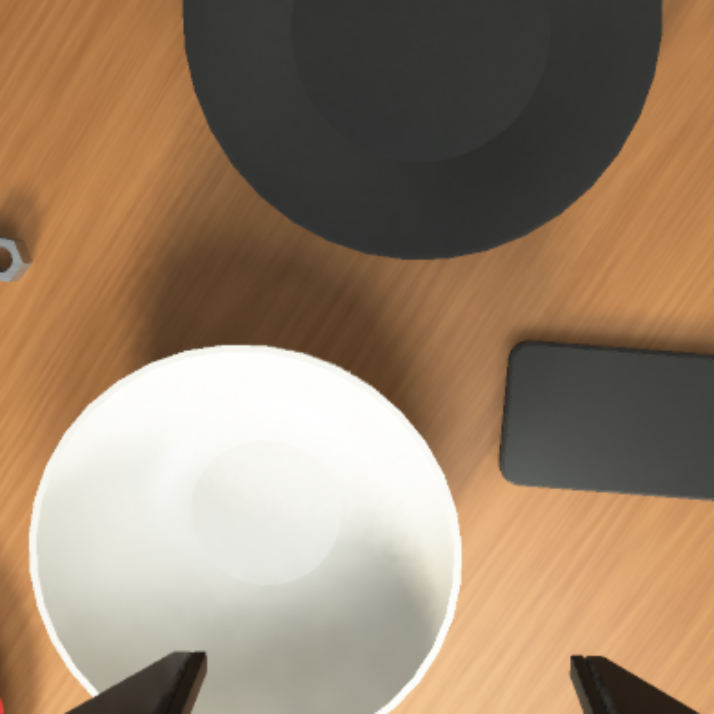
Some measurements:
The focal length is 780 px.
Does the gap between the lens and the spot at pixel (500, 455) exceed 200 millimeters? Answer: yes
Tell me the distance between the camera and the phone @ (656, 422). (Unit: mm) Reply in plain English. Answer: Maybe 359 millimeters.
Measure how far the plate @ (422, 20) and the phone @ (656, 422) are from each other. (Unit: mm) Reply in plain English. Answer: 212 millimeters or so.
